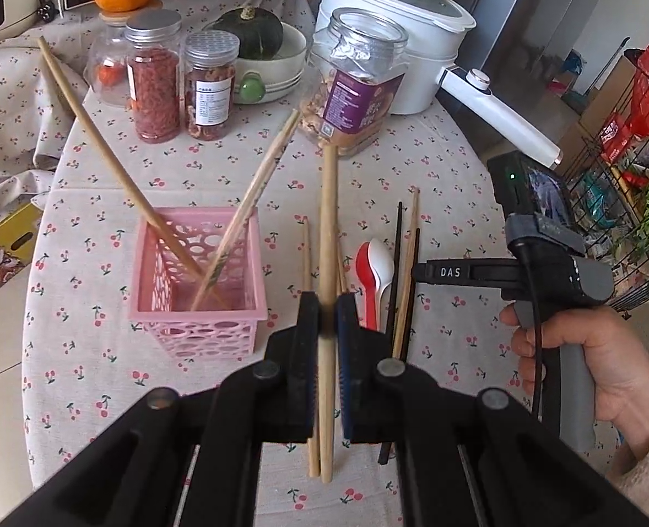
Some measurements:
closer to camera (the point at <241, 403> vs the point at <122, 108>) - the point at <241, 403>
closer to camera (the point at <164, 320> vs the point at <217, 37>) - the point at <164, 320>
closer to camera (the point at <80, 155> vs the point at <549, 345>) - the point at <549, 345>
direct distance the point at <549, 345>–the point at <456, 321> - 0.143 m
the point at <456, 321> camera distance - 0.321 m
